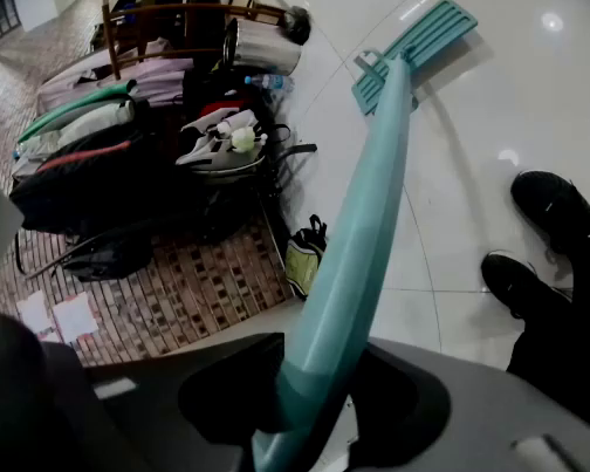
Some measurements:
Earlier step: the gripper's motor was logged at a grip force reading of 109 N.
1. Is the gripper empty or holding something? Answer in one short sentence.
The gripper is holding something.
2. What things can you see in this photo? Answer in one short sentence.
There is a gripper holding a slotted plastic tool, a pile of bags, a plastic bottle, a metal bin-like container, some papers and a person's feet in shoes.
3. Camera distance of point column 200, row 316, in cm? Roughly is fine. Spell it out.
Seventy-eight centimetres.
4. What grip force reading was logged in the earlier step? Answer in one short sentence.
The logged grip force reading was 109 N.
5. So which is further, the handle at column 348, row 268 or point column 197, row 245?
Point column 197, row 245.
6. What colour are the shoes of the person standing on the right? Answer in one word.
Black
